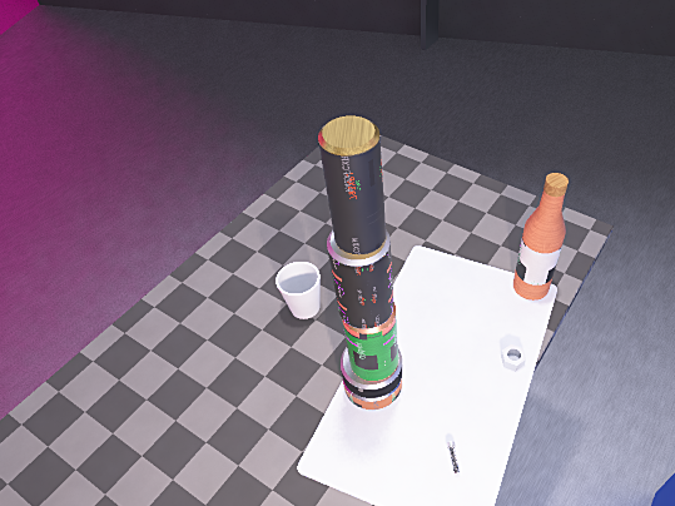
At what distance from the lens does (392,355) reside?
2.352 feet

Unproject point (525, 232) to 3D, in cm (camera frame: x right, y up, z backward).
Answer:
(27.6, 3.1, -80.8)

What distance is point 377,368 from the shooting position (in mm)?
720

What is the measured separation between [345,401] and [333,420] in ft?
0.104

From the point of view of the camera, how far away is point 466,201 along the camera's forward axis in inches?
41.63

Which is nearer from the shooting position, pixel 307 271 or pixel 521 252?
pixel 521 252

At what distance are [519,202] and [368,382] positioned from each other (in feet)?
1.635

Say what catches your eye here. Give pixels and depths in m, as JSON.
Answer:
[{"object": "nut", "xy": [515, 352], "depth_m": 0.820}, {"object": "can", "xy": [353, 183], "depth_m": 0.497}, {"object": "bottle", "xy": [541, 242], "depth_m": 0.787}]

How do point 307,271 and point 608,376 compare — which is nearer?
point 307,271

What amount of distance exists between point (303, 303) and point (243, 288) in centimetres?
14.3

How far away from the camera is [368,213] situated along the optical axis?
1.730 feet

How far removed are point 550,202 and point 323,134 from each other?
39.9 cm

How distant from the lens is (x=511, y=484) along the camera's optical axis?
1.547 metres

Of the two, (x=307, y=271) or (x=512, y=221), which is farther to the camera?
(x=512, y=221)

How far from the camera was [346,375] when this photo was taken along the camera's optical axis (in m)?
0.761

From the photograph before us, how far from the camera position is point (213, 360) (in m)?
0.886

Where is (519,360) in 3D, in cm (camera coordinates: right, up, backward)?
(26.5, -15.7, -80.0)

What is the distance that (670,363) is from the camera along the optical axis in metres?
1.724
